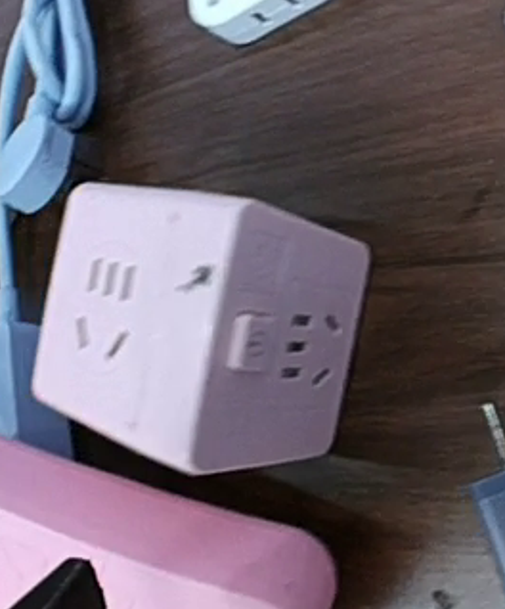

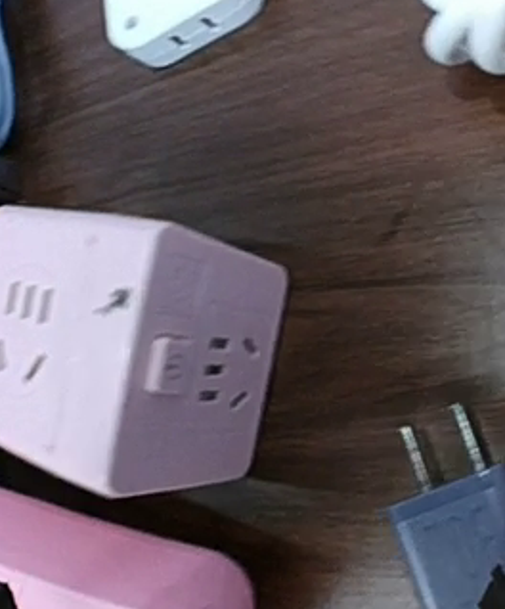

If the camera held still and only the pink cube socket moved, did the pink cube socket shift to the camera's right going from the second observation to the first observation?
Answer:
yes
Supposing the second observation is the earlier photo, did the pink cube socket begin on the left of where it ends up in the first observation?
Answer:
yes
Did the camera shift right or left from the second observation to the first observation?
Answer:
left
